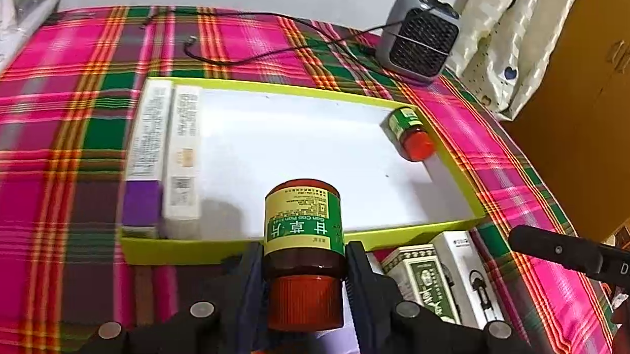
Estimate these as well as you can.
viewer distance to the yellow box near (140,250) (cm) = 15.1
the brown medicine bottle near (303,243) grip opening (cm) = 3.0
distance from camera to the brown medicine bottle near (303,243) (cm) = 10.8
